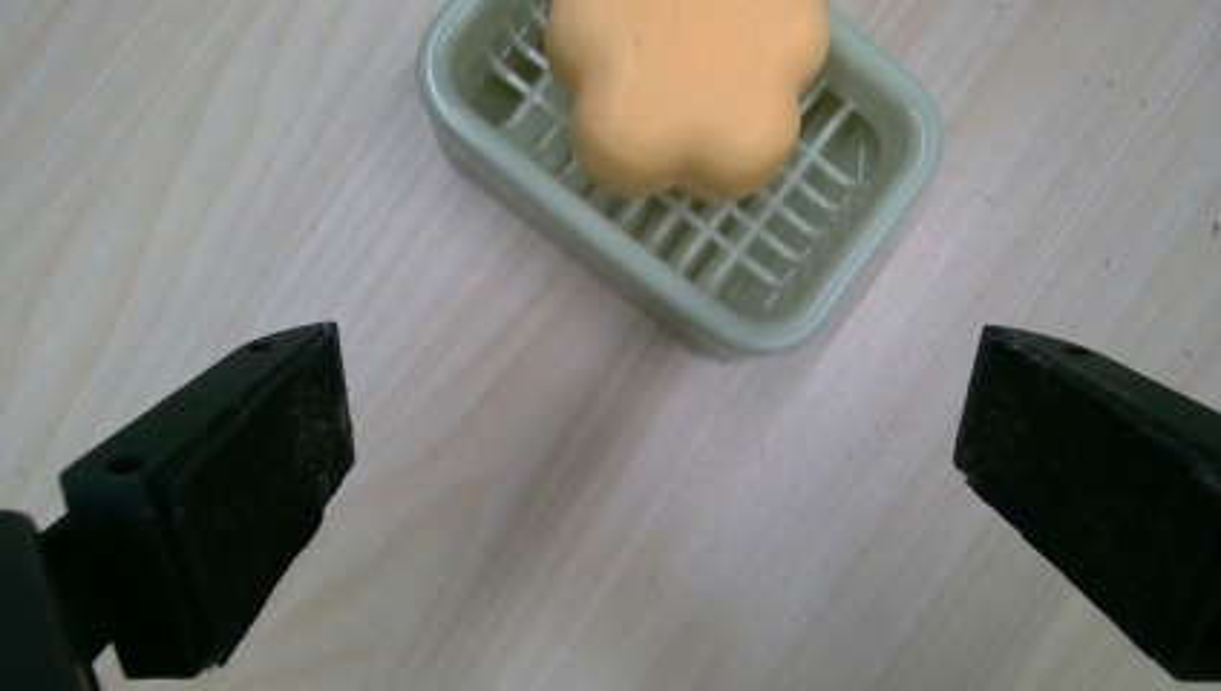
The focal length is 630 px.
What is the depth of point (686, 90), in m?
0.134
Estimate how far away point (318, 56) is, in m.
0.181
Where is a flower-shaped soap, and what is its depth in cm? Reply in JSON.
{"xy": [683, 73], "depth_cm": 13.4}
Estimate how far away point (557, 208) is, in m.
0.153
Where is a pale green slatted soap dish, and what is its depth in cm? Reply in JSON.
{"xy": [738, 272], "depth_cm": 17.2}
